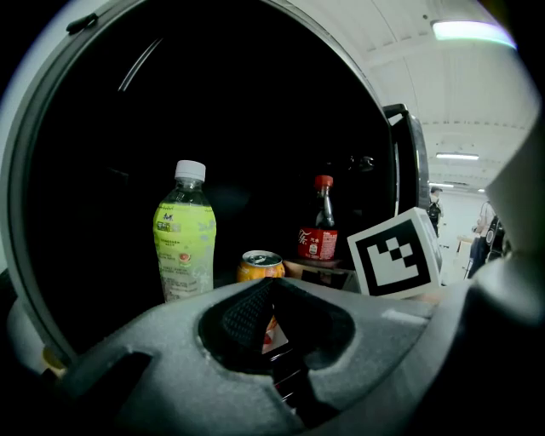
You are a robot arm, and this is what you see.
Query: How far are the orange drink can at (260, 266) and the white cap at (190, 170) from each other?
Result: 5.1 inches
Query: Nearer to camera: the orange drink can at (260, 266), or the white cap at (190, 170)?
Result: the white cap
Query: Which of these two is further from the camera: the spot at (236, 318), the spot at (203, 247)?
Result: the spot at (203, 247)
